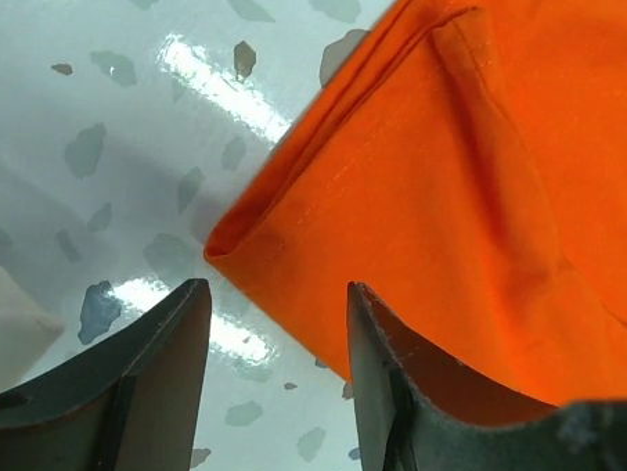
Am I to the right of the orange cloth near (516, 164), meaning I should slide left?
A. No
B. Yes
A
Looking down the gripper's axis, how far ahead of the tips is the orange cloth?
A. 0.069 m
B. 0.118 m
C. 0.199 m
A
